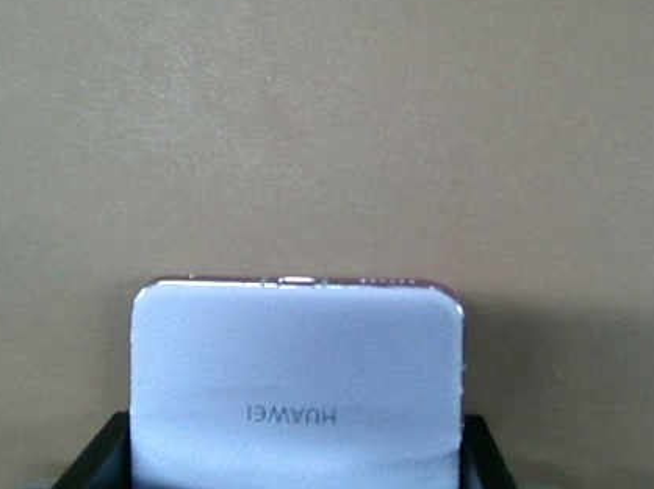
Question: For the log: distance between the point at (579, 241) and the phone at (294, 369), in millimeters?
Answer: 78

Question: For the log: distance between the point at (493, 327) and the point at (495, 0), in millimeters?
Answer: 83

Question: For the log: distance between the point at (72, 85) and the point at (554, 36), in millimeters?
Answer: 123

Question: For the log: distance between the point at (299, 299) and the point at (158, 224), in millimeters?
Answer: 46

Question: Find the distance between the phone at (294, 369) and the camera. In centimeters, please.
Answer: 13.2

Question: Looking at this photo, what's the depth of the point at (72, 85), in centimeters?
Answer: 15.3

